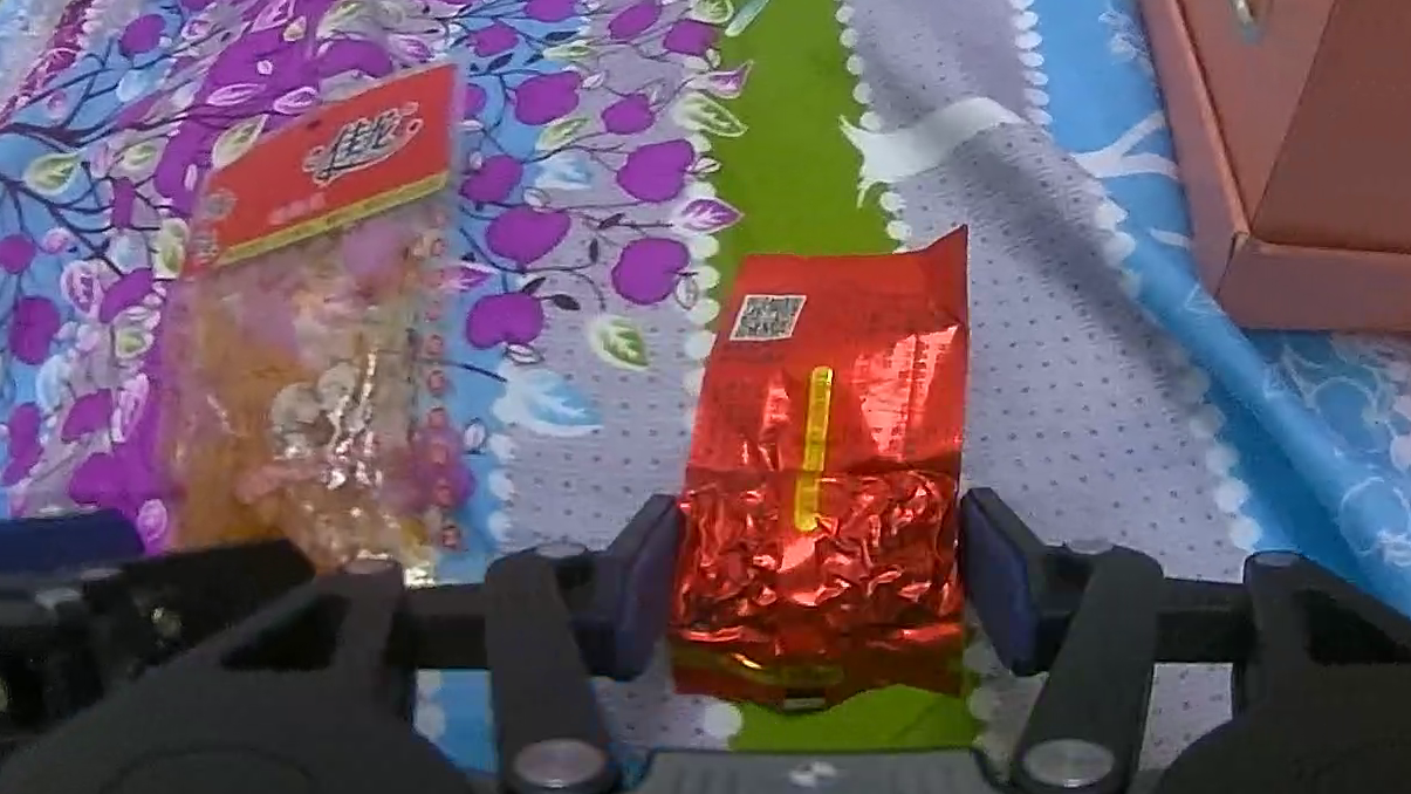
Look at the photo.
Is a small leftward camera yaw a good way to centre the small red packet at [306, 317]?

Yes.

If a printer prints this photo starting from its top edge, which of the small red packet at [306, 317] or the red foil packet at [819, 555] gets printed first?

The small red packet.

Which way should the wrist shift in the image, right or left, to go from hovering above the small red packet at [306, 317] to hovering above the red foil packet at [819, 555]?

Right.

Leaving out the nearer of the red foil packet at [819, 555] and the small red packet at [306, 317] to the camera, is the red foil packet at [819, 555] the one left?

No.

